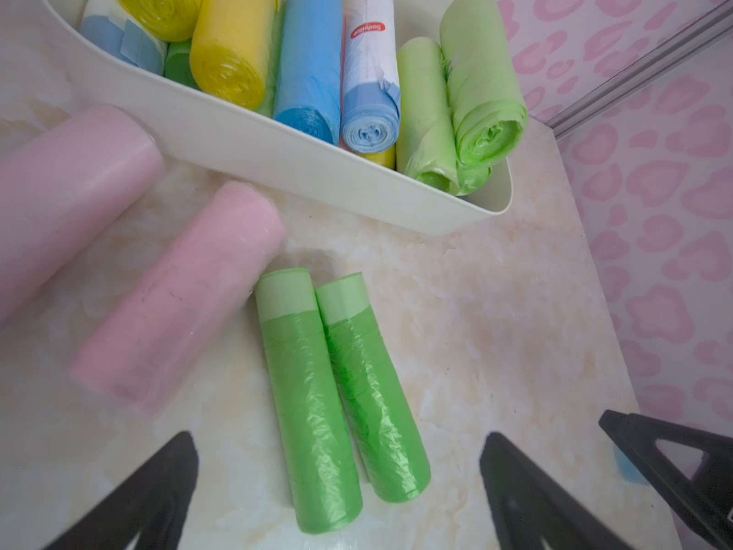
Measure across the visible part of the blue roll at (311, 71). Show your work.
Real size ≈ 4.2 cm
Opposite edges: (279, 70), (340, 72)
Apparent size = sqrt((340 - 279)^2 + (72 - 70)^2) = 61 px
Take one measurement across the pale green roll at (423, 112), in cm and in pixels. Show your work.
Real size ≈ 13.3 cm
Opposite edges: (418, 37), (428, 185)
Apparent size = sqrt((428 - 418)^2 + (185 - 37)^2) = 148 px
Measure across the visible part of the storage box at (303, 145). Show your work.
Real size ≈ 30.3 cm
Opposite edges: (61, 53), (491, 216)
Apparent size = sqrt((491 - 61)^2 + (216 - 53)^2) = 460 px
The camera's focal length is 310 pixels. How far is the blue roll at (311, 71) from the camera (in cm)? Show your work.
Distance = focal length * real size / apparent size = 310 * 4.2 / 61 = 21.3 cm
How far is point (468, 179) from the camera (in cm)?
27.4
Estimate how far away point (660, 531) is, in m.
0.412
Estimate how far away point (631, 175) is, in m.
0.548
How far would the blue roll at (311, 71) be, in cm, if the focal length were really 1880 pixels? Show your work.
Distance = focal length * real size / apparent size = 1880 * 4.2 / 61 = 129.4 cm
